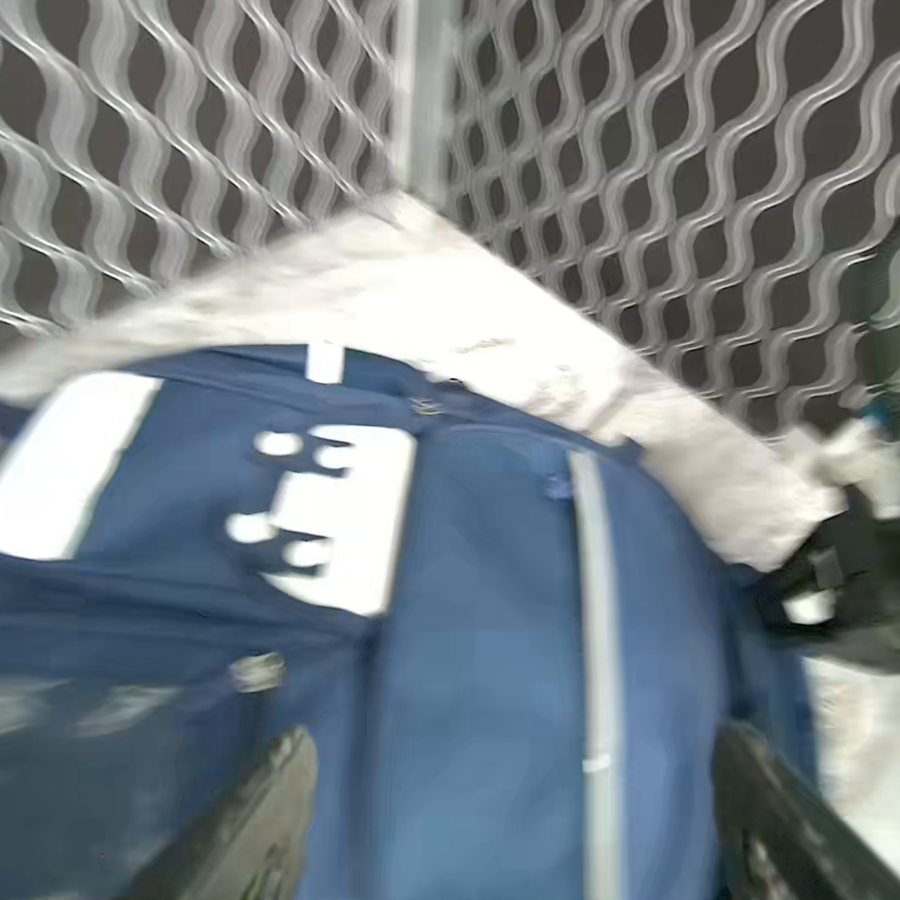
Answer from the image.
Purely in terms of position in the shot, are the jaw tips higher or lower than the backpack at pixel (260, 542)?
lower
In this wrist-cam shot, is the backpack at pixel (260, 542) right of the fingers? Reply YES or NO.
NO
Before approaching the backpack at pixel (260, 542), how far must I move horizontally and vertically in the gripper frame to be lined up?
5.5 inches to the left and 3.5 inches down
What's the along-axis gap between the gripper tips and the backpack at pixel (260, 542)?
7.2 inches
